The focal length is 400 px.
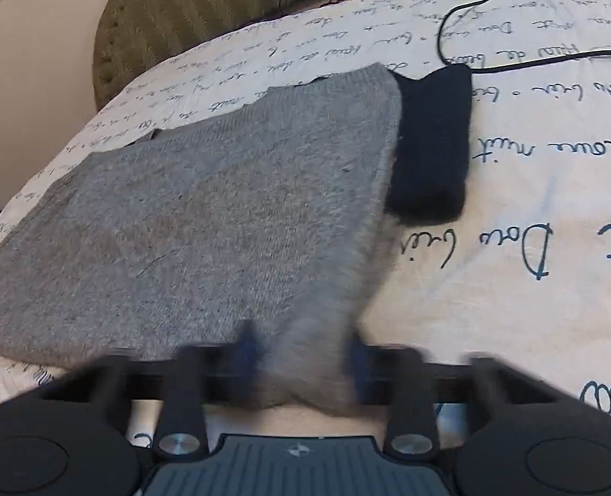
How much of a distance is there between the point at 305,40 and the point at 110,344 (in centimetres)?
43.7

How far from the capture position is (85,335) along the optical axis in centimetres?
19.9

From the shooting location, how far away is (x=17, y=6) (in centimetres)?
70.0

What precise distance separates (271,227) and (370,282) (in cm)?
6.6

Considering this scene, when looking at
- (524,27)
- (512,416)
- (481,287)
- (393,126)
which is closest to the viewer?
(512,416)

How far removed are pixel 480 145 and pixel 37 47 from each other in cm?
111.3

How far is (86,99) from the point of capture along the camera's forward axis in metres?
0.91

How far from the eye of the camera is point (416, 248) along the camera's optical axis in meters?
0.17

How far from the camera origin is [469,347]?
0.433 feet

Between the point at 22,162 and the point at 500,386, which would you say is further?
the point at 22,162

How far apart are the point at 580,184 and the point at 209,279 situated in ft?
0.63

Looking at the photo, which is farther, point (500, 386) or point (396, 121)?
point (396, 121)

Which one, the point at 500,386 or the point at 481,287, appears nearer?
the point at 500,386

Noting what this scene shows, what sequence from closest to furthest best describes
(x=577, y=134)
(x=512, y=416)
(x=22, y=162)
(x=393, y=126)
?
(x=512, y=416) < (x=577, y=134) < (x=393, y=126) < (x=22, y=162)

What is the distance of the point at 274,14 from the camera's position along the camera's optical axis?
0.93 metres

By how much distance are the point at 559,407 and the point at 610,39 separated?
32.3cm

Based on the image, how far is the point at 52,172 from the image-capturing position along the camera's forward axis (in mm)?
553

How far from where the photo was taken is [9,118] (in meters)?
0.85

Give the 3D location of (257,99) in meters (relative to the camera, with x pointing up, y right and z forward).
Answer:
(0.140, -0.045, 0.356)

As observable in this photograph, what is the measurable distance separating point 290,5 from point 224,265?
3.220ft

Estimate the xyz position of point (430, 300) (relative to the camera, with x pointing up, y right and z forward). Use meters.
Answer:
(-0.021, 0.050, 0.153)

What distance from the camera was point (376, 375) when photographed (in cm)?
8.9

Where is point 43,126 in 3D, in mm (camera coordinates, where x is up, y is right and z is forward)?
(340, -736, 901)
